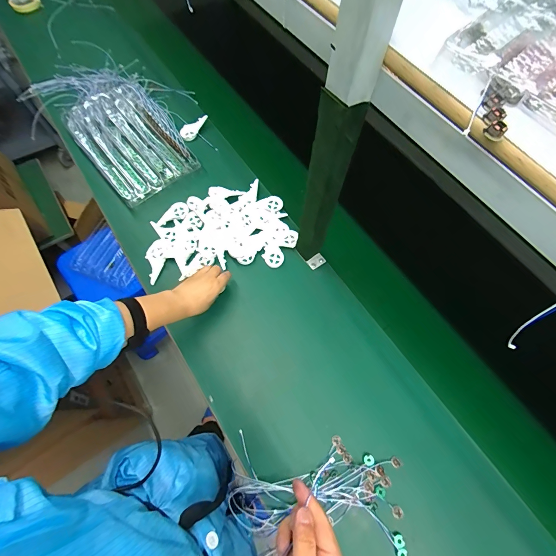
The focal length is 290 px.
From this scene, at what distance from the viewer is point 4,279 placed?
0.652 metres

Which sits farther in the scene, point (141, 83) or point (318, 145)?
point (141, 83)

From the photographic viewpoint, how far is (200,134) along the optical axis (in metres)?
0.844

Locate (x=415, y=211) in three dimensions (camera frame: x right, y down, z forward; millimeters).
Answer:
(342, -166, 734)

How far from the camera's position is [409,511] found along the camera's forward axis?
0.521 m

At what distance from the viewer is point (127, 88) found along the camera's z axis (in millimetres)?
875

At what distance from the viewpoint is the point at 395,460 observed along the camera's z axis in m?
0.547

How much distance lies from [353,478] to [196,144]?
2.947ft

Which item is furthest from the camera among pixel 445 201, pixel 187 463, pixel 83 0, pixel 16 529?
pixel 83 0

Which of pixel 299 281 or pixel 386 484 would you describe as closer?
pixel 386 484

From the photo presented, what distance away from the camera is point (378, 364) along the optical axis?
596mm

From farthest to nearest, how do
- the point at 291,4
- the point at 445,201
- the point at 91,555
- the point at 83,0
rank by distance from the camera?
the point at 83,0
the point at 445,201
the point at 291,4
the point at 91,555

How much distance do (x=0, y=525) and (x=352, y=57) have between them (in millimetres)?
486

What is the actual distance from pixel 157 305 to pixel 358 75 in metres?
0.418

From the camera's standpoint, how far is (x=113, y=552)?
271mm

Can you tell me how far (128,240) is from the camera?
755 mm

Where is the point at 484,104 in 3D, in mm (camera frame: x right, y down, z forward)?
(190, -159, 271)

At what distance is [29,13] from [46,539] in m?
1.558

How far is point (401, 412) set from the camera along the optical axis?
22.14 inches

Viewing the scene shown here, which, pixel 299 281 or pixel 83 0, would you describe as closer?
pixel 299 281

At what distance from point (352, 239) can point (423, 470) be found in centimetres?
52.4

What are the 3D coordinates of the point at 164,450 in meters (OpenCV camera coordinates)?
(-0.187, 0.284, 0.485)

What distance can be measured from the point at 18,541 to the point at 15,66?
1.962 metres
